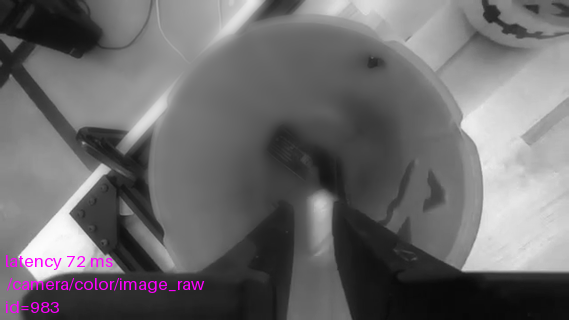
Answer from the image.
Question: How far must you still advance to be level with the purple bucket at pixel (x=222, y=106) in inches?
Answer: That'd be 4.0 inches.

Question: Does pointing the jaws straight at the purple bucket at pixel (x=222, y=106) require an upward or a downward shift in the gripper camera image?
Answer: Move up in the image.

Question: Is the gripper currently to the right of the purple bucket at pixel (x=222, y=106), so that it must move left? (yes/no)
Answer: Yes.

